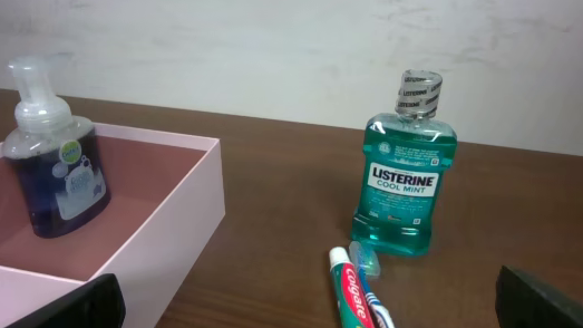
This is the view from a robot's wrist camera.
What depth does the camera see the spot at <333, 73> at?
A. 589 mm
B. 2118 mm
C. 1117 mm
A.
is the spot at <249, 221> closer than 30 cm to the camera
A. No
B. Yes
A.
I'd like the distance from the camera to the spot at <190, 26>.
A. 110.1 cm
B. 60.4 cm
B.
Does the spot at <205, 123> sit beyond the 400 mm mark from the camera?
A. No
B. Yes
B.
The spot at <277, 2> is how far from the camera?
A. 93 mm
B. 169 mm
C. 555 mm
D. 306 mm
C.
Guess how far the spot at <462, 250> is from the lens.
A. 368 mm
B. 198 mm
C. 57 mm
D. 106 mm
A.
